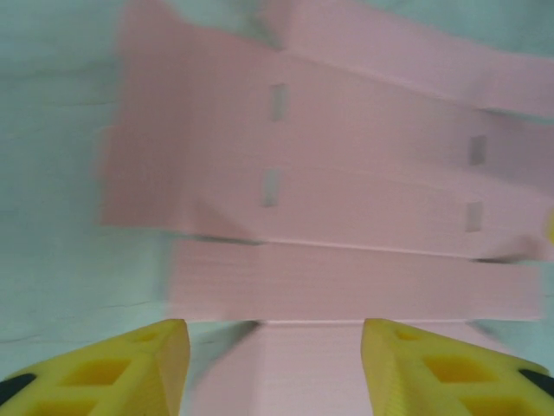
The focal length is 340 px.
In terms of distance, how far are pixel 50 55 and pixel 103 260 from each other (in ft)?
0.295

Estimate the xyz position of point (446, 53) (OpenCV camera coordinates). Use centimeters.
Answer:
(11.6, -10.4, 22.4)

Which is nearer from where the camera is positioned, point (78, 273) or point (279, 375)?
point (78, 273)

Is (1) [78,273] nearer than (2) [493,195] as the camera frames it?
Yes

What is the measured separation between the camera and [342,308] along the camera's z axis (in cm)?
18.9

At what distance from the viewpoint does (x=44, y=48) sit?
14.2 centimetres

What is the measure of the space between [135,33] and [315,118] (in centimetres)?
9.8

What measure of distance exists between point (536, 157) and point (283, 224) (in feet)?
0.697

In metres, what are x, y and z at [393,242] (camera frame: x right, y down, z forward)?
(0.072, 0.020, 0.203)

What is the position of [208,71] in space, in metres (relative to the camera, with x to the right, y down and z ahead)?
(-0.031, -0.068, 0.167)

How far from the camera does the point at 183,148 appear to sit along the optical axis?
161 millimetres

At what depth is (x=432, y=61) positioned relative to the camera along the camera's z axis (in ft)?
0.720

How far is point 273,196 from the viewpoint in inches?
6.95

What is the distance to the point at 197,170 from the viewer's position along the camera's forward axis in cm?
16.3

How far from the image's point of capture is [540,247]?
0.825 ft

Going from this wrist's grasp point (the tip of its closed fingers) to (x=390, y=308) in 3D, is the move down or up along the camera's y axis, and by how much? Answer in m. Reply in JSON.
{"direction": "down", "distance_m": 0.024}

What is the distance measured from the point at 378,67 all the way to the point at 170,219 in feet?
0.494

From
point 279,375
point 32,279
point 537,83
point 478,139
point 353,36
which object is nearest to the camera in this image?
point 32,279

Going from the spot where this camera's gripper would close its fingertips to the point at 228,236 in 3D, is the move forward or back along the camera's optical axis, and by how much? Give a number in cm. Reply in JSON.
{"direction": "forward", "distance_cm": 7.5}

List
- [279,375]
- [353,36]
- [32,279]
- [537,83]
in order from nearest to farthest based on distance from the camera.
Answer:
[32,279]
[279,375]
[353,36]
[537,83]

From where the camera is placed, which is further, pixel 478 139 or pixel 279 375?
pixel 478 139

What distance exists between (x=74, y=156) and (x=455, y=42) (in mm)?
242

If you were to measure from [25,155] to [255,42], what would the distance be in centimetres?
11.9

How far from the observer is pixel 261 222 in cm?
17.4

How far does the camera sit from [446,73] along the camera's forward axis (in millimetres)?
223

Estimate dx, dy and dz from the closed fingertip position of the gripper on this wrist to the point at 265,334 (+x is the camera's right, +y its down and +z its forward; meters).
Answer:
(-0.004, 0.029, 0.079)

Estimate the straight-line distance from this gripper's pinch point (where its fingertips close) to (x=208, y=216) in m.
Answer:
0.084
